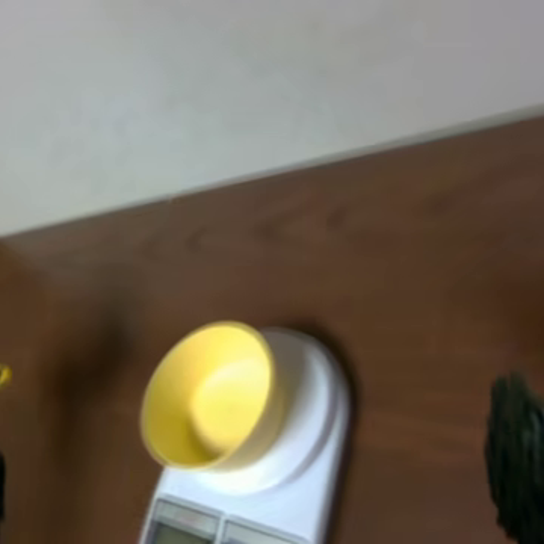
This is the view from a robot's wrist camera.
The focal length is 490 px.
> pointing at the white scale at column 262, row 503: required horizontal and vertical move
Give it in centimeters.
2.6 to the right and 24.0 down
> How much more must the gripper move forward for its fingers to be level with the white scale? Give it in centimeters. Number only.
18.8
